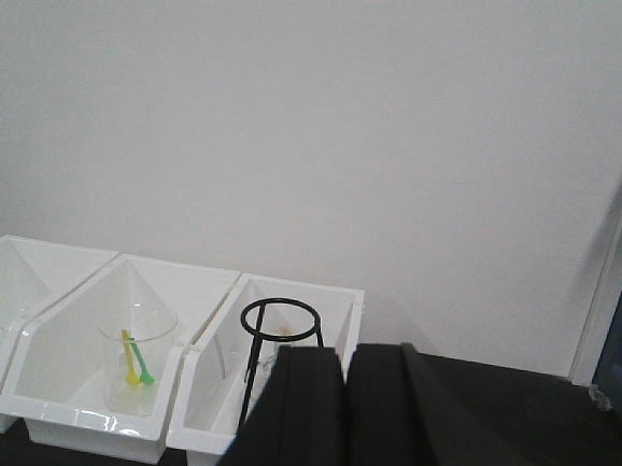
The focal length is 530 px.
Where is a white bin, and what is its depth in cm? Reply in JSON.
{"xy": [54, 384], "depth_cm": 54.6}
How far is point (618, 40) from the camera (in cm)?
58.4
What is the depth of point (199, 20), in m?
0.630
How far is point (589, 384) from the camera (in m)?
0.717
